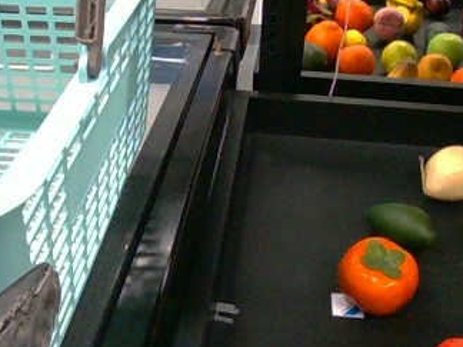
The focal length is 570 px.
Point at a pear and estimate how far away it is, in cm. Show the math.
Location: (450, 176)
Opposite edges: (450, 146), (450, 200)
Apparent span = 200 - 146 = 54 px
True span: about 7.8 cm
Distance = focal length * true span / apparent span = 570 * 7.8 / 54 = 82.3 cm
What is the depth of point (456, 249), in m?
0.733
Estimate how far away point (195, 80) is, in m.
0.798
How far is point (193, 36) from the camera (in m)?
0.931
